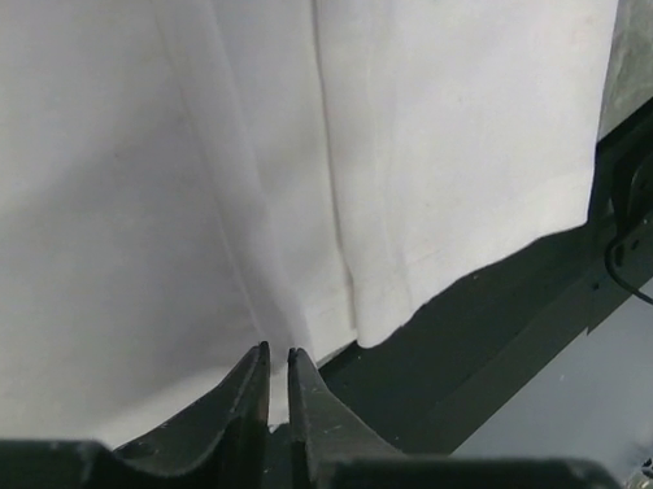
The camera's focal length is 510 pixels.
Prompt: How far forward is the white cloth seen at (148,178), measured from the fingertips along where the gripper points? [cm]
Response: Around 1.9 centimeters.

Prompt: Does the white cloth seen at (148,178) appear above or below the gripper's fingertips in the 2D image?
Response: Above.

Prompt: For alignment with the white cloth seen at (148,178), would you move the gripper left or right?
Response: Left.

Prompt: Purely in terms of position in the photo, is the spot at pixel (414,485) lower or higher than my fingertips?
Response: Lower.

